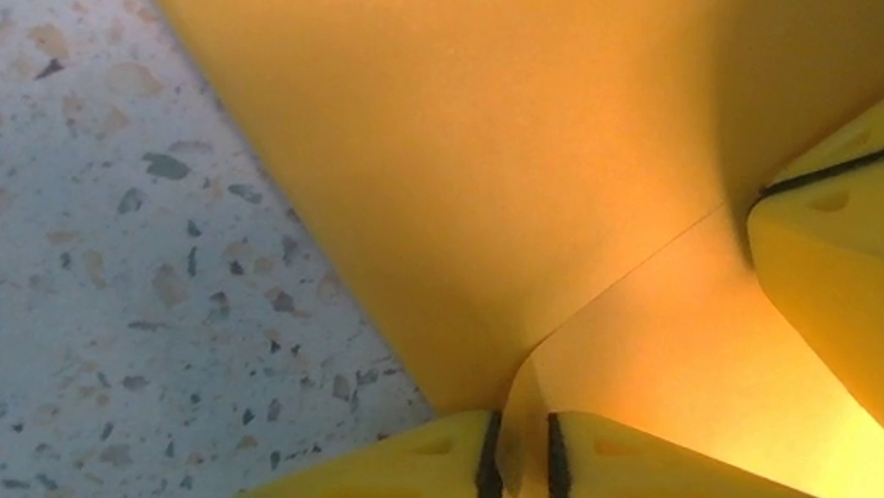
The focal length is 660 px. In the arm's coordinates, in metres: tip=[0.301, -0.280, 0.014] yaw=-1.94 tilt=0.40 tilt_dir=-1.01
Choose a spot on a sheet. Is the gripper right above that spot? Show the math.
Sheet: pixel (515, 51)
Spot straight below the gripper: (522, 442)
Error right in the picture: about -0.001 m
Error up in the picture: about 0.054 m
Picture right, in the arm's axes = (cos(yaw), sin(yaw)) = (cos(-1.94), sin(-1.94)) = (-0.361, -0.933)
Picture up, in the arm's axes = (-sin(yaw), cos(yaw)) = (0.933, -0.361)
Move = error right * picture right + error up * picture up = -0.001 * (-0.361, -0.933) + 0.054 * (0.933, -0.361) = (0.051, -0.019) m
Goal = tip + move = (0.301, -0.280) + (0.051, -0.019) = (0.352, -0.299) m
Length of the move = sqrt(0.051^2 + (-0.019)^2) = 0.054 m
Lined up (within 0.02 m)? 0.054 >= 0.02, so no
